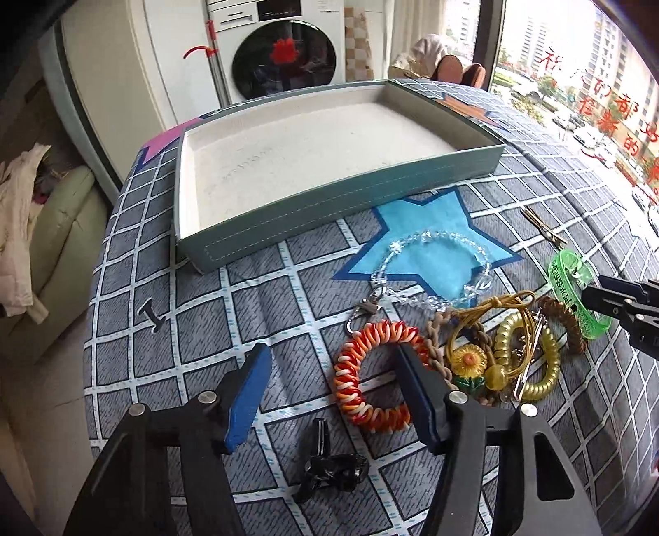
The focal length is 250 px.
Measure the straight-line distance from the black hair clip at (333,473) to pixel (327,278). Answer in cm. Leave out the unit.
10.5
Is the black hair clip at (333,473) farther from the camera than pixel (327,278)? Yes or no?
no
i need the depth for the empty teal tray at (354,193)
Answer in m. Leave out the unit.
0.157
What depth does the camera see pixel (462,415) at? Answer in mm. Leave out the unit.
63
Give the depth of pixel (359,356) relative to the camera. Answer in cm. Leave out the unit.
11.9
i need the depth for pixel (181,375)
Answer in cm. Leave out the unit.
12.2
